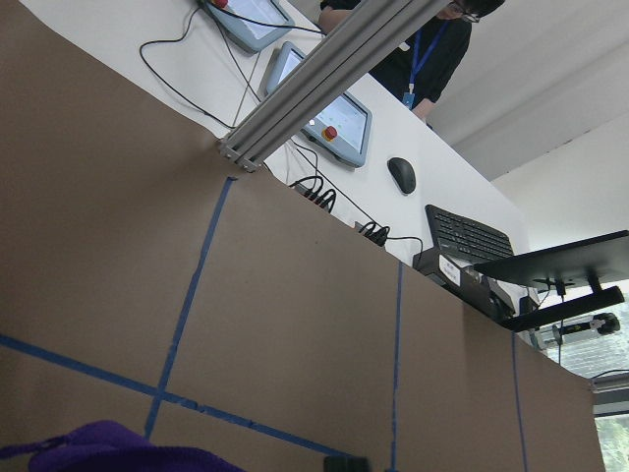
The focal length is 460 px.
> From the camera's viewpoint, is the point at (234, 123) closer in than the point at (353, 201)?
Yes.
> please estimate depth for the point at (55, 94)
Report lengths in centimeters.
58 centimetres.
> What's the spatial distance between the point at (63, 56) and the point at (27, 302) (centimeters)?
34 centimetres.
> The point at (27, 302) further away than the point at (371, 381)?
No.
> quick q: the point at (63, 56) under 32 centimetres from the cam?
No.
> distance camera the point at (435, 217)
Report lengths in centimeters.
129 centimetres.
